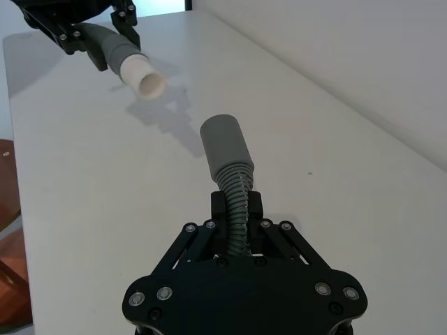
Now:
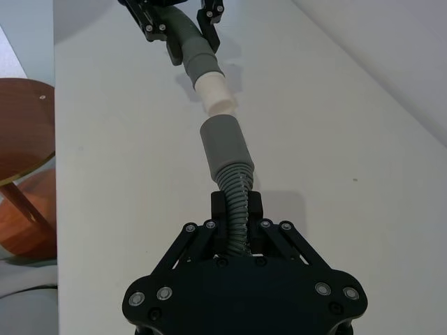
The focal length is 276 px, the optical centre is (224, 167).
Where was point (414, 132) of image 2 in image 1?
[355, 120]
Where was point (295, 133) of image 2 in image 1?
[250, 140]
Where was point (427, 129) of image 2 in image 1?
[365, 115]
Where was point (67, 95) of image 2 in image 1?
[26, 142]
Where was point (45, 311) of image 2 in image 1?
out of view
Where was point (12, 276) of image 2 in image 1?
out of view
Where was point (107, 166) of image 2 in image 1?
[74, 201]
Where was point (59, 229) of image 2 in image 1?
[32, 270]
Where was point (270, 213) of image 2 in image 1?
hidden
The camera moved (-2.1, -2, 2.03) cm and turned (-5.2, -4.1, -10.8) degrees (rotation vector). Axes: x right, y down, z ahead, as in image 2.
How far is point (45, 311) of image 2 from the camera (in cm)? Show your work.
Match in image 1: out of view, so can't triangulate
Depth ~ 45.7 cm
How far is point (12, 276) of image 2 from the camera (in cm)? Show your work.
Match in image 1: out of view, so can't triangulate
Depth ~ 49.1 cm
